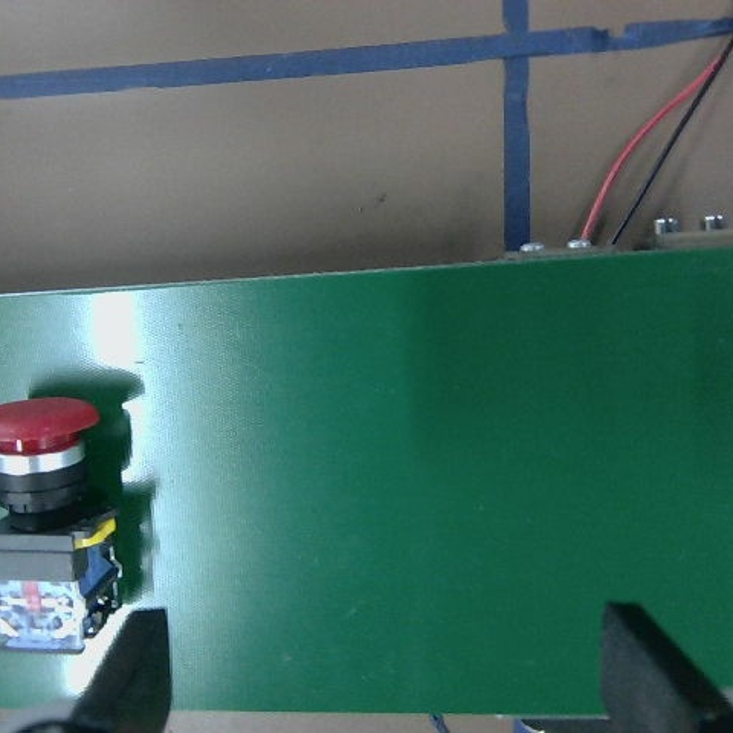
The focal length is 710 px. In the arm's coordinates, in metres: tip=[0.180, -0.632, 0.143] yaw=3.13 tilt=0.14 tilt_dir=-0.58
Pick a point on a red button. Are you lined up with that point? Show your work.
Red button: pixel (45, 423)
Spot straight below the gripper: (392, 529)
Offset right in the picture: about -0.107 m
Offset up in the picture: about 0.040 m
Picture right, in the arm's axes = (cos(yaw), sin(yaw)) = (cos(3.13), sin(3.13)) = (-1.000, 0.012)
Picture up, in the arm's axes = (-sin(yaw), cos(yaw)) = (-0.012, -1.000)
Move = offset right * picture right + offset up * picture up = -0.107 * (-1.000, 0.012) + 0.040 * (-0.012, -1.000) = (0.107, -0.041) m
Goal = tip + move = (0.180, -0.632) + (0.107, -0.041) = (0.287, -0.673) m
Distance to move = sqrt(0.107^2 + (-0.041)^2) = 0.115 m
Lined up (within 0.02 m)? 0.115 >= 0.02, so no
